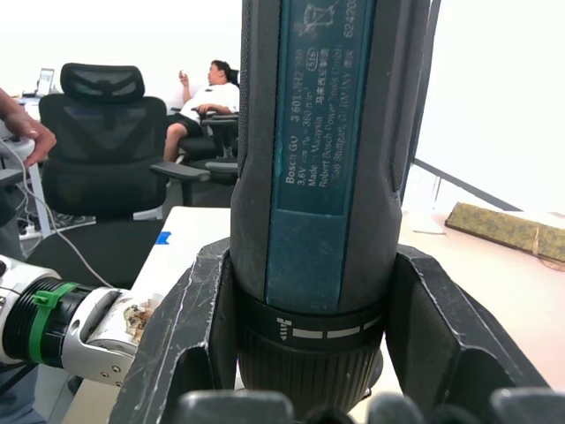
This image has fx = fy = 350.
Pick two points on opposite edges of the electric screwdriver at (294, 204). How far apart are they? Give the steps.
Real span: about 3.4 cm
Opposite edges: (231, 200), (400, 211)
Span in pixels = sqrt((400 - 231)^2 + (211 - 200)^2) = 169 px
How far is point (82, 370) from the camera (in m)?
0.214
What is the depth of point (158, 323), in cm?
6.1
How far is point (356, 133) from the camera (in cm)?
6.1
